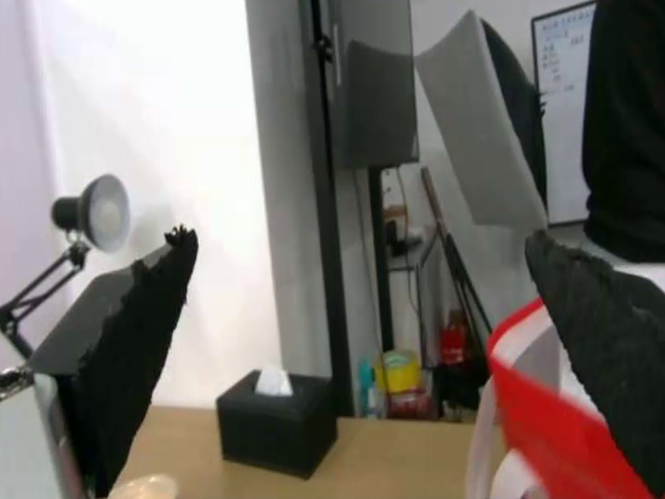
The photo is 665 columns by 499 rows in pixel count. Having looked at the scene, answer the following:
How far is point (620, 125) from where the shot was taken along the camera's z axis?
93.0 cm

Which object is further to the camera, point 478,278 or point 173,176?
point 478,278

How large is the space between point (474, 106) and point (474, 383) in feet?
3.708

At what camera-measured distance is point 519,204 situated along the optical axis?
1.639m

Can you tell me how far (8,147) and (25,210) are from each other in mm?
126

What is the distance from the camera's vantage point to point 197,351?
978mm

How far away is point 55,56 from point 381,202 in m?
1.045

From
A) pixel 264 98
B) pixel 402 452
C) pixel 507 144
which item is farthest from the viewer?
pixel 507 144

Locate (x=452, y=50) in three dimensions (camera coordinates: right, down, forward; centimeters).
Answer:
(47.3, -58.9, 155.8)

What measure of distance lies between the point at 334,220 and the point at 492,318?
2231 mm

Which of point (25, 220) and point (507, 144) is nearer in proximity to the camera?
point (25, 220)

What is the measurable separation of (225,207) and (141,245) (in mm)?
273

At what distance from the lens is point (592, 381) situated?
97mm

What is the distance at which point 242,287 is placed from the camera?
2.992ft

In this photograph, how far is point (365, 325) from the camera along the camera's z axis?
4.311 feet

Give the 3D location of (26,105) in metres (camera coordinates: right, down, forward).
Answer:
(-0.824, -0.291, 1.047)

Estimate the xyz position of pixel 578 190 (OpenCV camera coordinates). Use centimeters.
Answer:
(144.0, -25.7, 231.0)

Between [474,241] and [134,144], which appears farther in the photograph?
[474,241]

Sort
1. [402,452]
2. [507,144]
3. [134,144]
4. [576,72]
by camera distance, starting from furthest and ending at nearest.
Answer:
[576,72] > [507,144] > [134,144] > [402,452]

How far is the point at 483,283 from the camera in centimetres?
281.6

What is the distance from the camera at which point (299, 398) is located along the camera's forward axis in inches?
28.45

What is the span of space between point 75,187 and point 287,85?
63.3 cm

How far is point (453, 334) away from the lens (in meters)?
2.583
